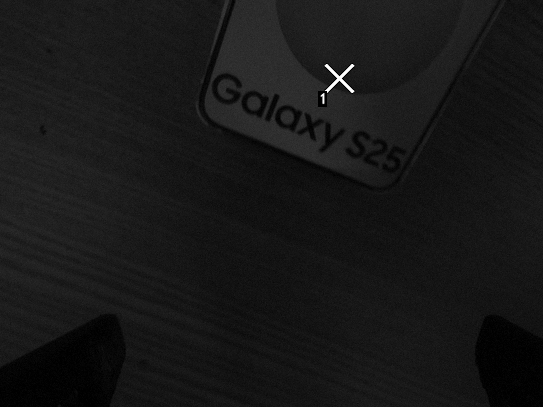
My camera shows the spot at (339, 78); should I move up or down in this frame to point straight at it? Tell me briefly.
The answer is up.
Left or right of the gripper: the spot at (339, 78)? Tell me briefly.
Right, no doubt.
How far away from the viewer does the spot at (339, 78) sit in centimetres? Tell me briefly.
Looks like 10.7 centimeters.
